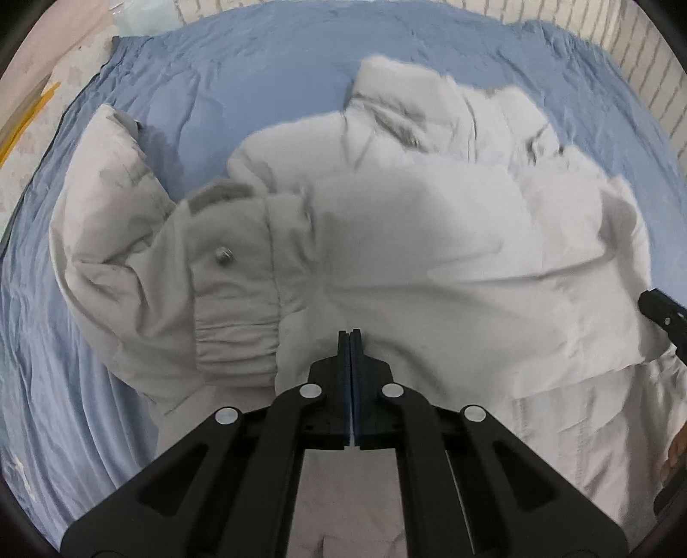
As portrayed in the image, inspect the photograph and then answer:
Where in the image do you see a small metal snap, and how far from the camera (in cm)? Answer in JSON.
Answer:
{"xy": [223, 256], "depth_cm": 14.0}

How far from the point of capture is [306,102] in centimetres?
29.7

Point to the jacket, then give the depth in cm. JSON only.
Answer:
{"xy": [429, 240], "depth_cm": 14.0}

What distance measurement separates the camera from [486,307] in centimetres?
13.2

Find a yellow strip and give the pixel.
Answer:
(25, 125)

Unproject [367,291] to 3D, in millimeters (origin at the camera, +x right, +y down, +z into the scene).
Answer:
(13, 6, 143)

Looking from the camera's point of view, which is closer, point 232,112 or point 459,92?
point 459,92

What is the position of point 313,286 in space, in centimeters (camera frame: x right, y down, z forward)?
(-1.7, 0.3, 14.9)

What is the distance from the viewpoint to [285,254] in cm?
14.8

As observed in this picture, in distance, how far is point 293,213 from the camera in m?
0.15

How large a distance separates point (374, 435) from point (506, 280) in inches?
4.78

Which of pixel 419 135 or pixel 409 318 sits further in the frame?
pixel 419 135

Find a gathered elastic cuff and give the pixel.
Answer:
(236, 343)

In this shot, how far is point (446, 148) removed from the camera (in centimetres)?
20.4

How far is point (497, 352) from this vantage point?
12.4 centimetres

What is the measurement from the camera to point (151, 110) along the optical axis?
0.32 metres

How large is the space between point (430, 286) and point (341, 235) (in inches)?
2.20

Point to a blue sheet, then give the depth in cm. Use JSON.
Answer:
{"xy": [275, 64], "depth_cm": 34.4}

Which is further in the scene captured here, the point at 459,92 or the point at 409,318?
the point at 459,92

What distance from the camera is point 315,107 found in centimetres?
29.2

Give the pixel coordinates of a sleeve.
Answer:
(107, 223)

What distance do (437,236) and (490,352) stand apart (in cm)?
7.0
